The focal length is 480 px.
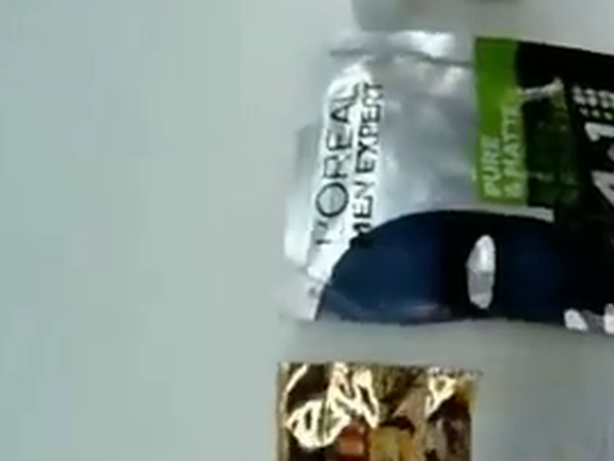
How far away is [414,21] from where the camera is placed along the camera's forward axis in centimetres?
18.6

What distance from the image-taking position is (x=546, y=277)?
0.143 m

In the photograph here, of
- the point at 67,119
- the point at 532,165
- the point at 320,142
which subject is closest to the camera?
the point at 532,165

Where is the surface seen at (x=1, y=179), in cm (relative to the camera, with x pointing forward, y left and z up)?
(20.5, 15.3, 2.9)

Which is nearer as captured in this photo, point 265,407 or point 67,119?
point 265,407

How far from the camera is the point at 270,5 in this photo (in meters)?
0.203

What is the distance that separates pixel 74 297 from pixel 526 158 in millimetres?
178

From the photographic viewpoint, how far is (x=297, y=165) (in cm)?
17.5

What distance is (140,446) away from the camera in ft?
0.503

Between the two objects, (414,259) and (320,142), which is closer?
(414,259)

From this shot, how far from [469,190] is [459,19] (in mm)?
82

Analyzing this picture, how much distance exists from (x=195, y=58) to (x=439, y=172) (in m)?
0.118

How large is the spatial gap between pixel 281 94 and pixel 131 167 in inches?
2.65

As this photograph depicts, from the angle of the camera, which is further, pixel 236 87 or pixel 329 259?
pixel 236 87

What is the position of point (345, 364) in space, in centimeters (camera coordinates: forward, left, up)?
(14.9, -1.2, -4.2)

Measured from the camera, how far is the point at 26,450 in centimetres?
16.0

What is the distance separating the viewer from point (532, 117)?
0.161m

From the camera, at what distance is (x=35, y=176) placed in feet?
0.654

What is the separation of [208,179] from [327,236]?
5.2 centimetres

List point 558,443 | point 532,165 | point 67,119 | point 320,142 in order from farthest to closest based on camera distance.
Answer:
1. point 67,119
2. point 320,142
3. point 532,165
4. point 558,443

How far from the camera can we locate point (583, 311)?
138mm

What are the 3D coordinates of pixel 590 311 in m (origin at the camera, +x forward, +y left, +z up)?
(0.138, -0.093, -0.025)

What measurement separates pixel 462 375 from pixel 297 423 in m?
0.055
